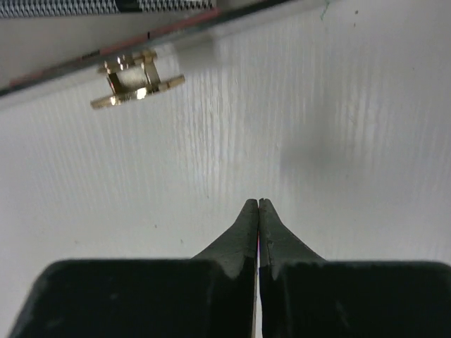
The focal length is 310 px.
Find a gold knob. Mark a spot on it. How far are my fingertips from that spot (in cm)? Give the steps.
Where the fingertips would meet: at (258, 204), depth ~ 15.0 cm
Gold knob: at (131, 70), depth ~ 12.4 cm
Forward = object depth - fingertip depth = 12.4 - 15.0 = -2.6 cm
Right of the fingertips ~ -5.2 cm
Down from the fingertips ~ -5.7 cm
Distance = sqrt(forward**2 + right**2 + down**2) = sqrt((-2.6)**2 + (-5.2)**2 + (-5.7)**2) = 8.1 cm
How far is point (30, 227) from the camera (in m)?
0.227
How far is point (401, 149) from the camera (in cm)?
16.3
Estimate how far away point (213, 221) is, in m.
0.200
